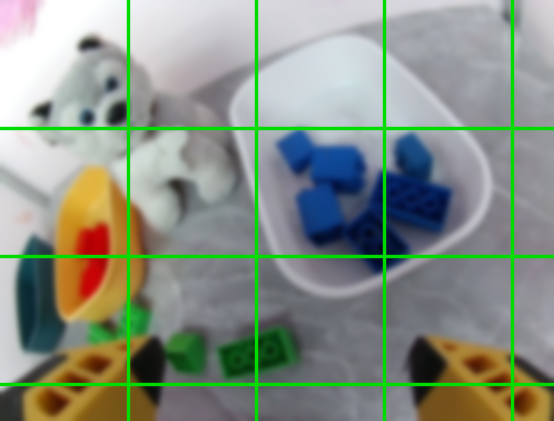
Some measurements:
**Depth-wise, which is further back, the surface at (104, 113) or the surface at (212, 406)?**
The surface at (212, 406).

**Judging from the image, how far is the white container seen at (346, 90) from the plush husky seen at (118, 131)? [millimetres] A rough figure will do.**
243 mm.

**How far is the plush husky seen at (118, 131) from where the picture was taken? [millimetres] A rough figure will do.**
197 mm.

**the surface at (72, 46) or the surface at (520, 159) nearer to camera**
The surface at (520, 159).

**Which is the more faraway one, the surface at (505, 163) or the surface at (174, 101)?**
The surface at (174, 101).

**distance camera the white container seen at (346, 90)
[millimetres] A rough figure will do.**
308 mm.

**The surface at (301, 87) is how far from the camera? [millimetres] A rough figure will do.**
309 mm.

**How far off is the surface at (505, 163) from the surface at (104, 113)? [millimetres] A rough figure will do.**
350 mm.

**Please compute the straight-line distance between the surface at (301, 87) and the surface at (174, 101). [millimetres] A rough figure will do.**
141 mm.

